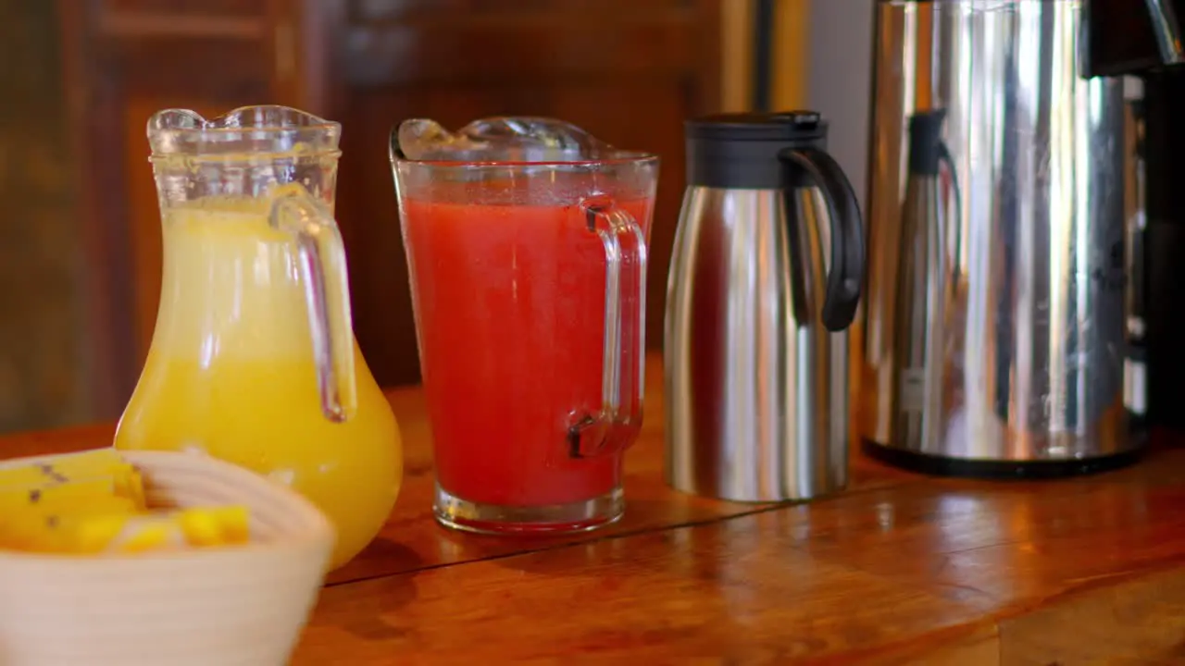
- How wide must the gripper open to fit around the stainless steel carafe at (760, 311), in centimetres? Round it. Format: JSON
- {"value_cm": 11}
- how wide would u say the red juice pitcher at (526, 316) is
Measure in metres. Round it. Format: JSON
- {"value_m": 0.13}
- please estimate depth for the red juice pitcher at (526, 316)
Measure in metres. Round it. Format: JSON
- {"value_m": 1.28}
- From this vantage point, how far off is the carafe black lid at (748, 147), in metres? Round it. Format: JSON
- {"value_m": 1.35}
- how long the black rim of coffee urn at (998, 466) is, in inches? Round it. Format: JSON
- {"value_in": 7}
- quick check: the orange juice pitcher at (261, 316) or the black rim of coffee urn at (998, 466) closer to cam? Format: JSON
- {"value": "orange juice pitcher"}
